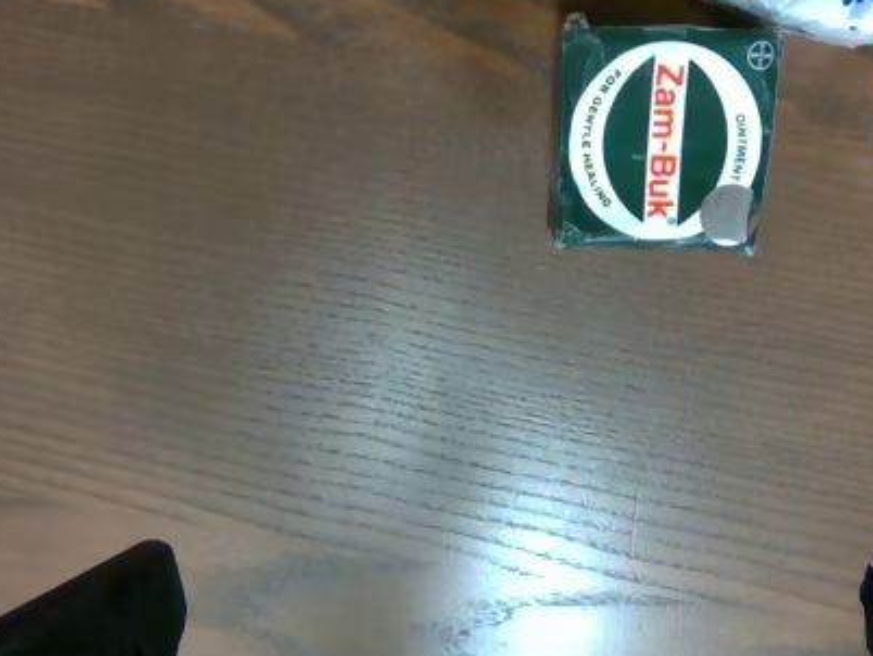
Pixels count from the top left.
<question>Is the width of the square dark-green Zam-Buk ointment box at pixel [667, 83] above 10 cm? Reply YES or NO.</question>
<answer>NO</answer>
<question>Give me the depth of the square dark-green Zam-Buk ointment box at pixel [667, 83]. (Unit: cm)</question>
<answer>19.8</answer>
